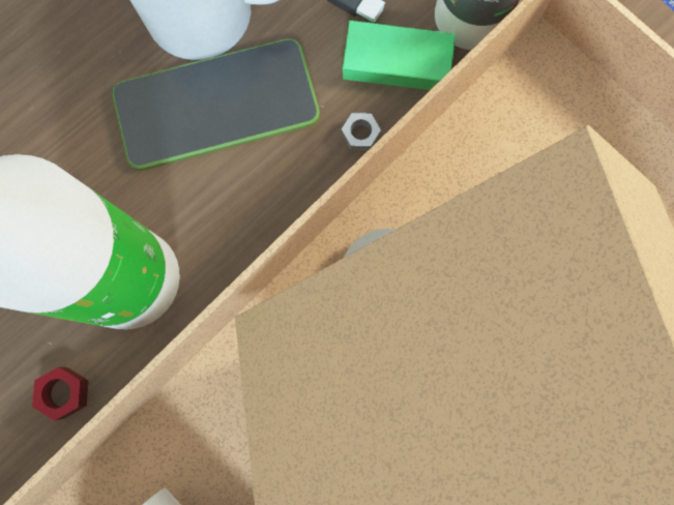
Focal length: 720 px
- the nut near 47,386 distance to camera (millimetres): 518
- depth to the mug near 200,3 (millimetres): 491
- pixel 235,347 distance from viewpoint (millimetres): 527
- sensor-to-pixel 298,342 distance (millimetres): 416
